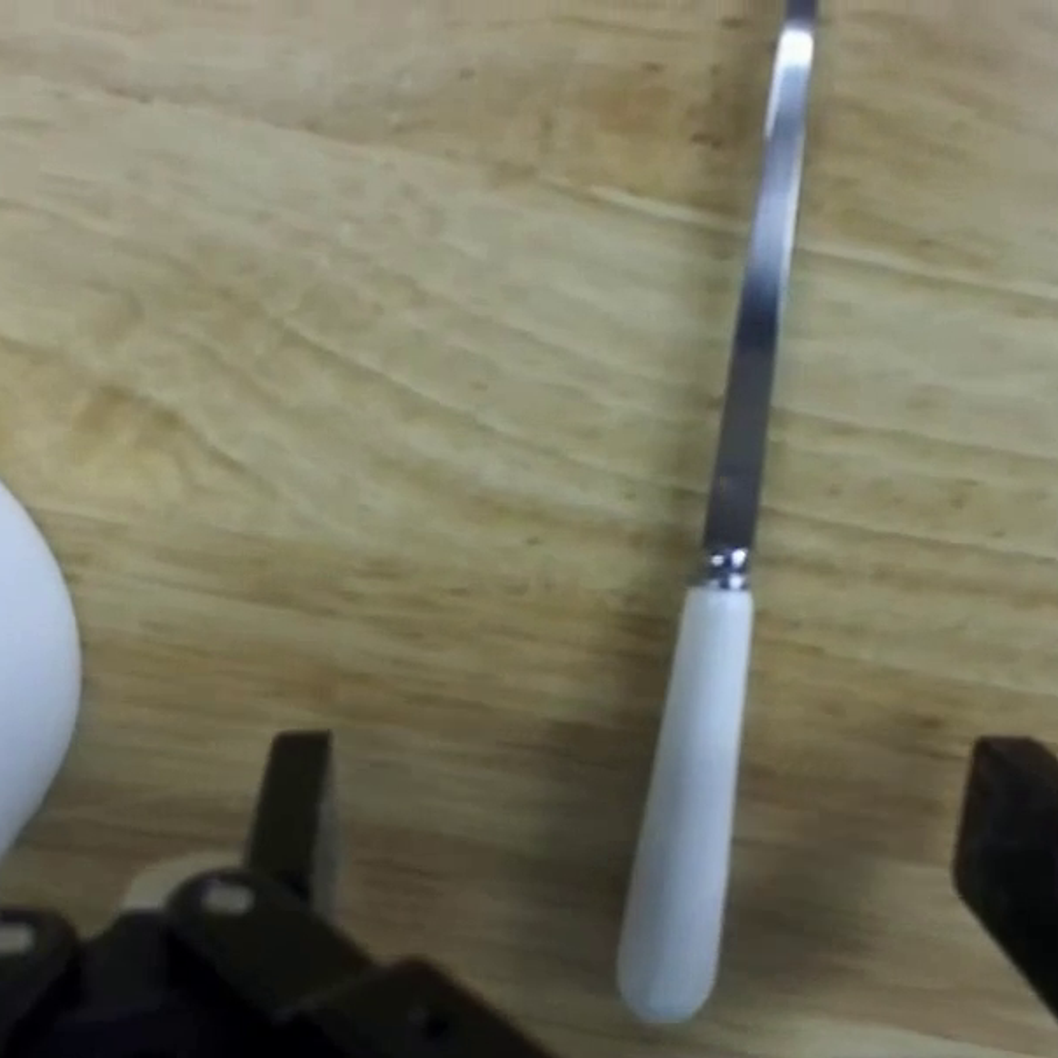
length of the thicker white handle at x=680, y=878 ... 5.8 cm
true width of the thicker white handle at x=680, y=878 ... 1.1 cm
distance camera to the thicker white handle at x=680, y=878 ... 16.7 cm
